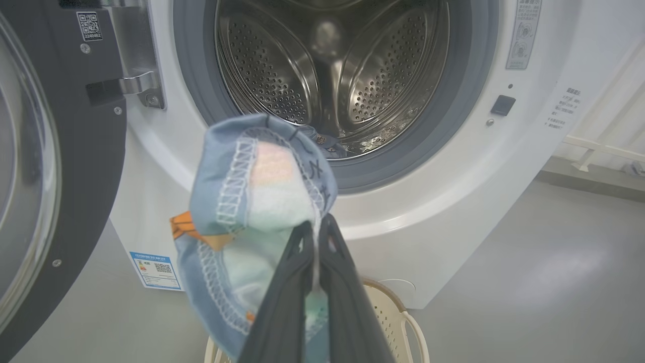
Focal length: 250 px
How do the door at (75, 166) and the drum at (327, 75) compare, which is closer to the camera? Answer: The door.
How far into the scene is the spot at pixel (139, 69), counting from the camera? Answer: 9.7in.
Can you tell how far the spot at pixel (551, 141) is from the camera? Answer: 11.6in.
